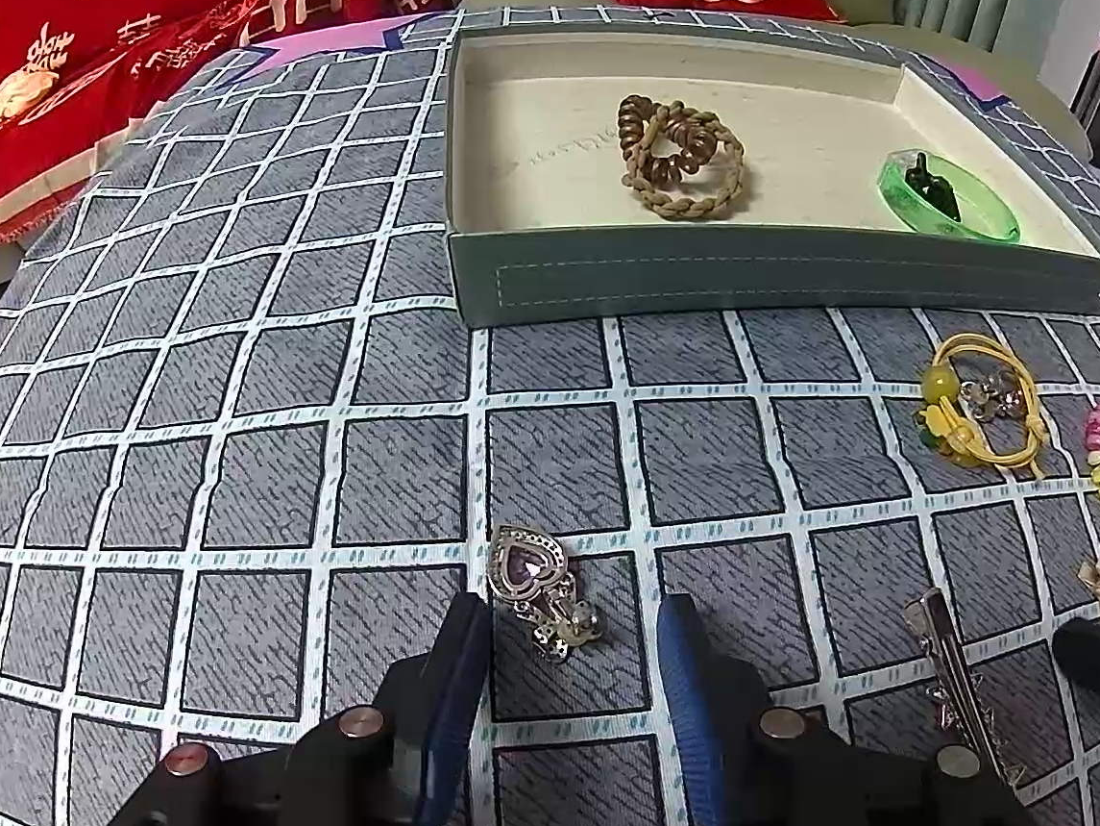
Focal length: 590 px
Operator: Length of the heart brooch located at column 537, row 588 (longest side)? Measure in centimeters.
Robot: Roughly 3.4 cm at its longest.
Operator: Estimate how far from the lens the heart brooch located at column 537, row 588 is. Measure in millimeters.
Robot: About 128 mm.
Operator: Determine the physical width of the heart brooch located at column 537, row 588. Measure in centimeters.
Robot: 1.7 cm
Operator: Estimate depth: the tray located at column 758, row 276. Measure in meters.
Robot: 0.170 m from the camera.
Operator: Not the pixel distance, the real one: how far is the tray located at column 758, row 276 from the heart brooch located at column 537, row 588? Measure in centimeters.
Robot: Somewhere around 11.4 cm.
